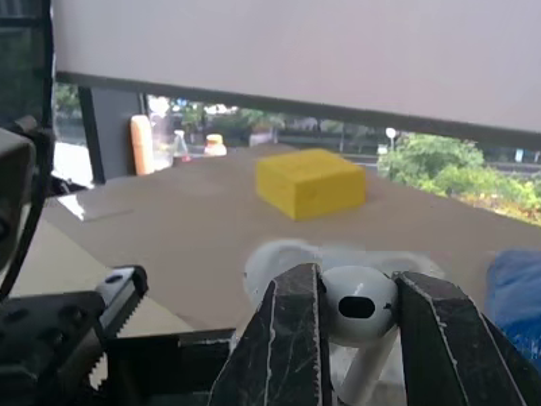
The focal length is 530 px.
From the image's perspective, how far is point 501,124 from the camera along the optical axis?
2.569 feet

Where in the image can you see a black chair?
(0,27)

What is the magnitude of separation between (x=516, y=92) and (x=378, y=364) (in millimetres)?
763

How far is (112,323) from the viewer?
17.1 cm

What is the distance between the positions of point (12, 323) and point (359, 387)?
99 millimetres

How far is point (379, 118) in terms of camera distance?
917 mm

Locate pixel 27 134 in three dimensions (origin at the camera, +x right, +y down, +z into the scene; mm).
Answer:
(-67, -19, 155)

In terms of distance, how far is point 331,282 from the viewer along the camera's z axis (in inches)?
3.70

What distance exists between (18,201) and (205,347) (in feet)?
0.22

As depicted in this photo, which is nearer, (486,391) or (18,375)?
(486,391)

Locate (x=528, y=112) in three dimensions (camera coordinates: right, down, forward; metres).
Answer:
(0.380, -0.133, 0.752)

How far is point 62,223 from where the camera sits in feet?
1.94

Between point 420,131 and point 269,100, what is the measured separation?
1.030 ft

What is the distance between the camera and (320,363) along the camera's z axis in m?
0.07

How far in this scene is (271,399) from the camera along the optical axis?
0.06m

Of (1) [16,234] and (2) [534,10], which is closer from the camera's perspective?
(1) [16,234]

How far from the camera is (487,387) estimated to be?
0.198 feet

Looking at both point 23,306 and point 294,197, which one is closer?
point 23,306
